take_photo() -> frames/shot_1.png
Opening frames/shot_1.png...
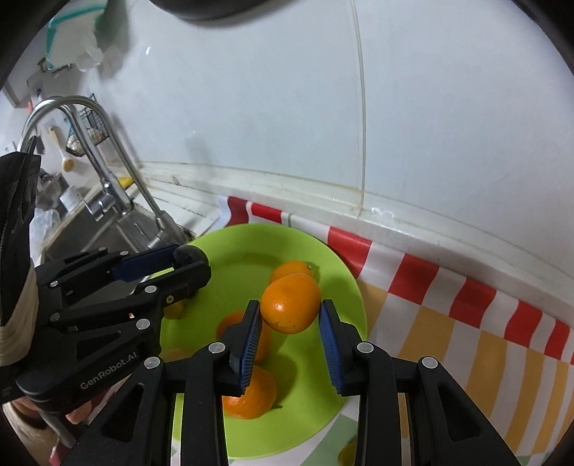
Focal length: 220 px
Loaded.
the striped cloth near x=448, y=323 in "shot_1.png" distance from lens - 0.14 m
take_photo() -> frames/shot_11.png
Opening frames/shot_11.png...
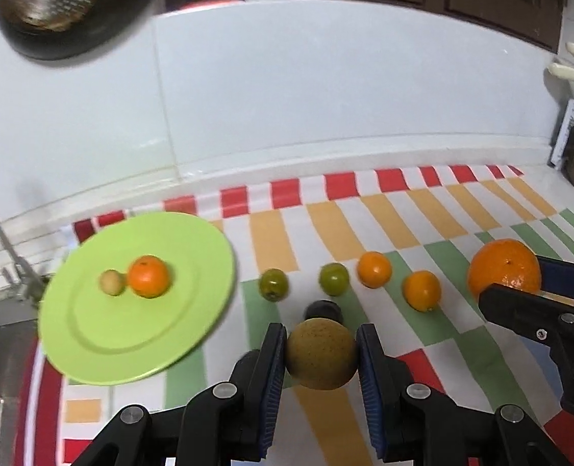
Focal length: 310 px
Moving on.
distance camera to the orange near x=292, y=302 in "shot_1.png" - 0.11 m
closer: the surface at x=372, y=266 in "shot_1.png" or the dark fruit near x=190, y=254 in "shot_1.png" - The dark fruit near x=190, y=254 in "shot_1.png"
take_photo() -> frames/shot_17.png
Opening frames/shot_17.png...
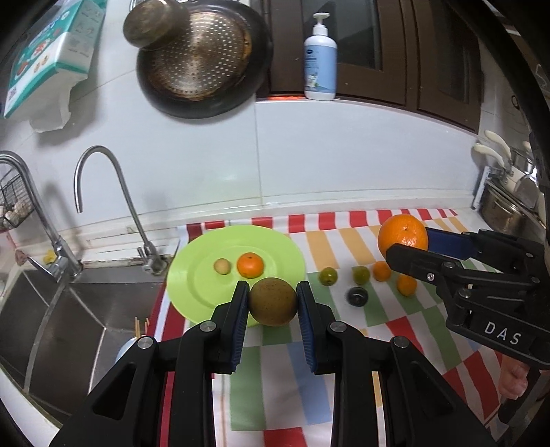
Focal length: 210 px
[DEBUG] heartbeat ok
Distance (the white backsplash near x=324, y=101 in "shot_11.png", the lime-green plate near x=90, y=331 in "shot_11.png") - 0.36 m
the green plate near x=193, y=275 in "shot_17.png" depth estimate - 0.32 m
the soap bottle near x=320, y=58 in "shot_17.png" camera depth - 0.26 m
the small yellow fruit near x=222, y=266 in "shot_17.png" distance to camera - 0.32 m
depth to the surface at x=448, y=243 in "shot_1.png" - 0.15 m
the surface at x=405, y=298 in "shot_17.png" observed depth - 0.27 m
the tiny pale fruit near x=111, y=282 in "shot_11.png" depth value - 0.27 m
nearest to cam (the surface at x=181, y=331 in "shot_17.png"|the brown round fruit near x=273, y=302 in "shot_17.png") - The brown round fruit near x=273, y=302 in "shot_17.png"
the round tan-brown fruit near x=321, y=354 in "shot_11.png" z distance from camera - 0.10 m
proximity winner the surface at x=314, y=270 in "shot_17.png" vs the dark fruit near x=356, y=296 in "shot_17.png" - The dark fruit near x=356, y=296 in "shot_17.png"
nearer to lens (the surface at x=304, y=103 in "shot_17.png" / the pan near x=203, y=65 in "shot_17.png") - The pan near x=203, y=65 in "shot_17.png"
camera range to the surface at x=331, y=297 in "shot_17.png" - 0.29 m
